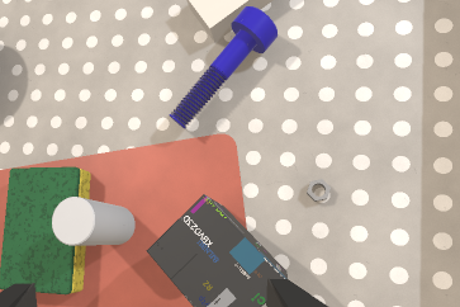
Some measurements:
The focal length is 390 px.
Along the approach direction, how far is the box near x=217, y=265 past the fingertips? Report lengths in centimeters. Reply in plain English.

Estimated 9.3 centimetres.

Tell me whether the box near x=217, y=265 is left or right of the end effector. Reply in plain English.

The answer is right.

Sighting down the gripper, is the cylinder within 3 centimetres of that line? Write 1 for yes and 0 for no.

0

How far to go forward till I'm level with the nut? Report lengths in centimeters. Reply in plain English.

Approx. 17.2 centimetres.

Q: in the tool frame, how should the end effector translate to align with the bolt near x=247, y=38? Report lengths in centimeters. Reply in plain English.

Move 7.0 centimetres to the right and 11.4 centimetres up to align with the bolt near x=247, y=38.

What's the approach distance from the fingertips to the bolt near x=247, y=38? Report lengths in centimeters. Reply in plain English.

Something like 21.5 centimetres.

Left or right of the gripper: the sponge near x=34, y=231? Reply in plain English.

It's left for the sponge near x=34, y=231.

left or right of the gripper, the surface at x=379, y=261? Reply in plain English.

From what I can see, right.

